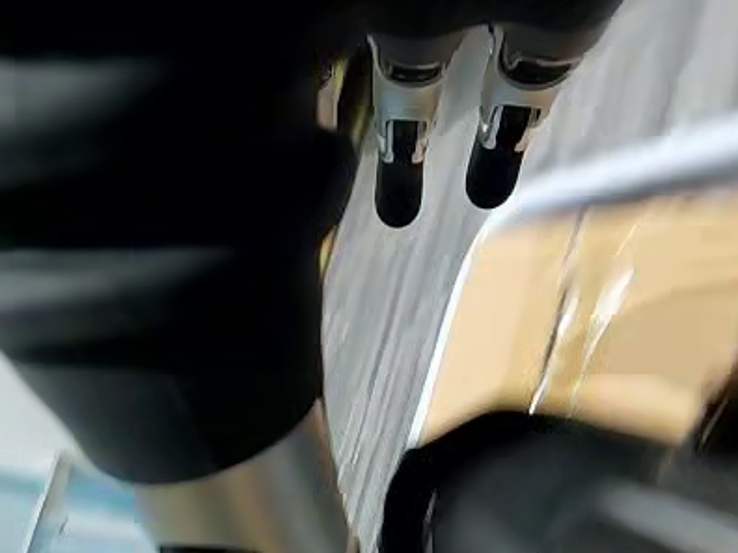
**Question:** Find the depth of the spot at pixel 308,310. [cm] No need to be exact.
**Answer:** 7 centimetres.

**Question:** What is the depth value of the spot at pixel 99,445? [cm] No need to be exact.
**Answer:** 7 centimetres.

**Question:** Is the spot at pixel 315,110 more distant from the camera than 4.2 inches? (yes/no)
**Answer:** No.

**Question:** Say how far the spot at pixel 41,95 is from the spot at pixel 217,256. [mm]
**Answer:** 22 millimetres.

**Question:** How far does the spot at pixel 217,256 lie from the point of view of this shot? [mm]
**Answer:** 61 millimetres.

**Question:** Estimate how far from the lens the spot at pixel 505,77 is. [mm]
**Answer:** 118 millimetres.

